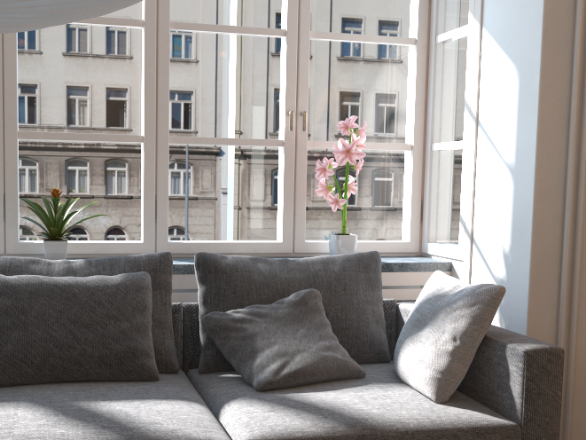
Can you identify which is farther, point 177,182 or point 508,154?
point 177,182

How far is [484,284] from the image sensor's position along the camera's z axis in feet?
9.22

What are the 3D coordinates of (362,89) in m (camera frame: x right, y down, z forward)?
(4.58, -8.71, 53.29)

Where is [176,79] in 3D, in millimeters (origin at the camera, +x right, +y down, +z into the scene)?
(-8364, -10085, 56469)

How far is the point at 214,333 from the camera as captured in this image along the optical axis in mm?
2974

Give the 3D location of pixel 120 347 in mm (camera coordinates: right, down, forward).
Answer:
(-629, 463, 2805)

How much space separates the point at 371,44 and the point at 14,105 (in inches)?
2019

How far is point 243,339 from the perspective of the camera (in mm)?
2937

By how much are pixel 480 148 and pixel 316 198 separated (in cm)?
5006

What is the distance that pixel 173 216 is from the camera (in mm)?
56524

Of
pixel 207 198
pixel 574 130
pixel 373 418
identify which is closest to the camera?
pixel 373 418

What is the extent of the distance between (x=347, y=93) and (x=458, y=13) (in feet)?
79.1

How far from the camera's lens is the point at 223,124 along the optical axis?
56465 mm

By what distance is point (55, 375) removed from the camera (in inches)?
107

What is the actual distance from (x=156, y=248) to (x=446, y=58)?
27.6 meters

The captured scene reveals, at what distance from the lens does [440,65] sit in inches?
673

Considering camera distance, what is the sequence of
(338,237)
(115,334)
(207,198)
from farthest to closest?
(207,198) → (338,237) → (115,334)

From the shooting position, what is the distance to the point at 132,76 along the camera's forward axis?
56441 mm

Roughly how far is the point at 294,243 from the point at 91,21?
4.66ft

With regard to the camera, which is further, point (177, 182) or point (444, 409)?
point (177, 182)

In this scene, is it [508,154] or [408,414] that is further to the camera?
[508,154]

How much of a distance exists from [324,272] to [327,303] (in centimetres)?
15

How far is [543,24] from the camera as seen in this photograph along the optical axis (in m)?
3.19
